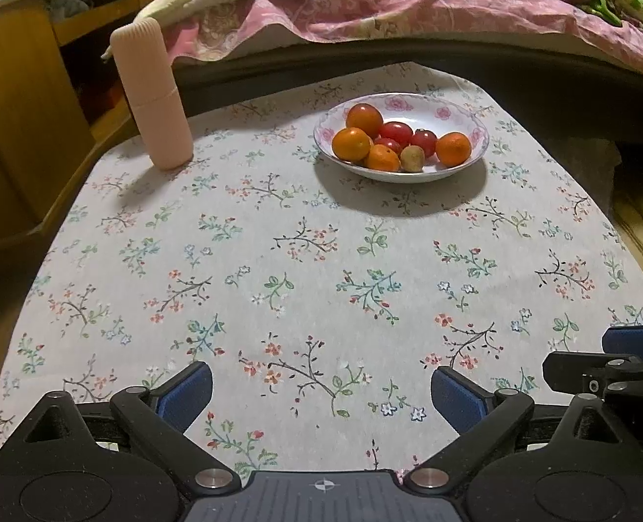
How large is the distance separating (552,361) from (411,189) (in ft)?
0.750

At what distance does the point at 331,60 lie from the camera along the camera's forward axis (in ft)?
1.524

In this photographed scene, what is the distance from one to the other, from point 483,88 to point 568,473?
601 millimetres

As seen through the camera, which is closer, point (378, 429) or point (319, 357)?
point (378, 429)

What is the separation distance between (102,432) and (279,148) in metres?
0.384

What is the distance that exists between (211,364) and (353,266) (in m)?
0.129

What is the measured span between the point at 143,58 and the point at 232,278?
0.852ft

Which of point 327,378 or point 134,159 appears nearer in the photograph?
point 327,378

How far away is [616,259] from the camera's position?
252mm

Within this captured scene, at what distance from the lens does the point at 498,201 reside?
0.316 m

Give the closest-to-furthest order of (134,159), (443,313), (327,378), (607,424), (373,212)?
(607,424) < (327,378) < (443,313) < (373,212) < (134,159)

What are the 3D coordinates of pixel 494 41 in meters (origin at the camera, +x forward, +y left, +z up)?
(0.462, -0.274, 0.357)

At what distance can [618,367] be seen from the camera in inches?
3.78

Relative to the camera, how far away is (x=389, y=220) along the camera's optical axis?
31.5 cm

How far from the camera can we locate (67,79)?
68.6 centimetres

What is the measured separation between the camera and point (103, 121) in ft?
3.184

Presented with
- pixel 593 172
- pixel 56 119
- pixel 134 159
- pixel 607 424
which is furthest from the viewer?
pixel 593 172

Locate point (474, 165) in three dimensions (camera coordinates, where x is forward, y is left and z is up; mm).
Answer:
(357, -162, 103)

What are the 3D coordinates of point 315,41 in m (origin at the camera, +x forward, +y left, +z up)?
(0.418, 0.008, 0.288)

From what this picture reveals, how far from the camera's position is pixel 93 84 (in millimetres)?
900

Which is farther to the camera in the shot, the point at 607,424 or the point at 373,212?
the point at 373,212

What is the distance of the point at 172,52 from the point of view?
408 mm

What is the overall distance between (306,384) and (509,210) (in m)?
0.238
